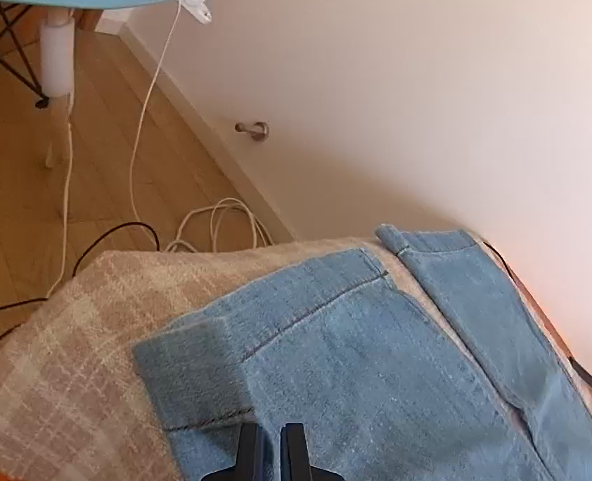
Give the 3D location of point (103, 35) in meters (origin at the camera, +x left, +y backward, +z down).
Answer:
(0.592, -1.189, -0.690)

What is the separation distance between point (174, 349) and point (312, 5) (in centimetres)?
86.0

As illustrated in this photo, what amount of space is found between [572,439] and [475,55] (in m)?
0.588

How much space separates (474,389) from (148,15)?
1323 mm

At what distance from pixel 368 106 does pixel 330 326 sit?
2.075 feet

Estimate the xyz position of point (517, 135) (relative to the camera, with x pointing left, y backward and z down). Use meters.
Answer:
(-0.345, -0.608, -0.179)

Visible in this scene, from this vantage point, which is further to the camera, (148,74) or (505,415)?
(148,74)

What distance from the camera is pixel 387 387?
0.667 ft

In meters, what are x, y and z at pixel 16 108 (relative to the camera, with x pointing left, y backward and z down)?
(0.534, -0.698, -0.288)

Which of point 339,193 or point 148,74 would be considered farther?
point 148,74

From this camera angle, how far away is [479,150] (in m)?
0.647

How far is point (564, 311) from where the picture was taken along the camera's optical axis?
1.875 feet

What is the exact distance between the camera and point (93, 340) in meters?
0.148

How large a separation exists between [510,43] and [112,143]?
75.2 centimetres

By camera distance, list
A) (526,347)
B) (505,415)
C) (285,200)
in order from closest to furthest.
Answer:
(505,415) < (526,347) < (285,200)

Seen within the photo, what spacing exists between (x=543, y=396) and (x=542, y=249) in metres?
0.344

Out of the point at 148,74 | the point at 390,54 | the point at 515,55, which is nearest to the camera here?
the point at 515,55

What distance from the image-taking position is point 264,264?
22.8 cm

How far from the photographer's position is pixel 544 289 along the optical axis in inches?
23.32

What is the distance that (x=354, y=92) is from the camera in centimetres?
77.5

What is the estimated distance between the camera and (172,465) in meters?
0.124

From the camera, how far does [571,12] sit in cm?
52.2

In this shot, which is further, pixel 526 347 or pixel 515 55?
pixel 515 55
